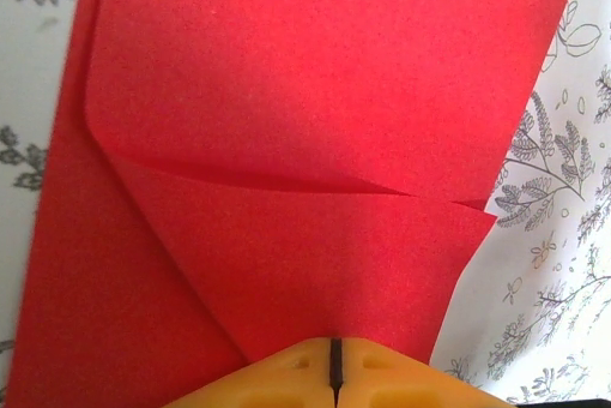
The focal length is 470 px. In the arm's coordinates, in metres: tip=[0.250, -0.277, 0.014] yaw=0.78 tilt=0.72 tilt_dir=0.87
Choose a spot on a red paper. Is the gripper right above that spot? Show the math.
Red paper: pixel (300, 81)
Where the gripper would land: (329, 355)
Gap right in the image ≈ -0.005 m
Gap up in the image ≈ 0.056 m
Image right, in the arm's axes = (cos(yaw), sin(yaw)) = (cos(0.78), sin(0.78)) = (0.711, 0.703)
Image up, in the arm's axes = (-sin(yaw), cos(yaw)) = (-0.703, 0.711)
Move = gap right × image right + gap up × image up = -0.005 × (0.711, 0.703) + 0.056 × (-0.703, 0.711) = (-0.043, 0.036) m
Target = tip + move = (0.250, -0.277) + (-0.043, 0.036) = (0.207, -0.241) m
Length of the move = √((-0.043)² + 0.036²) = 0.056 m
Lined up (within 0.02 m)? 0.056 ≥ 0.02, so no
